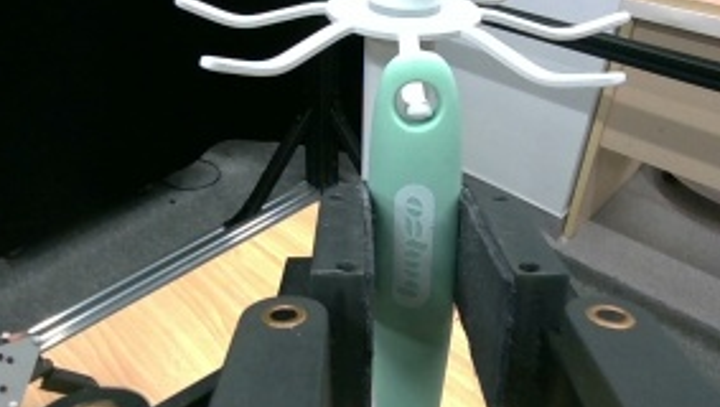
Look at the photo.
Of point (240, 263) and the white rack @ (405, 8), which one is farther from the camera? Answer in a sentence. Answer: It's point (240, 263).
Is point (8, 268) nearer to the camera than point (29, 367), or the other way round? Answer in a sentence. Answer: The closer one is point (29, 367).
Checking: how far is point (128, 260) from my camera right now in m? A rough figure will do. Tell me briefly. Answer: About 1.5 metres from the camera.
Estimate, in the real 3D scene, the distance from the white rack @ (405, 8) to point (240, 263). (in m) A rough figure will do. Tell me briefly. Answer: Best guess: 0.6 metres.
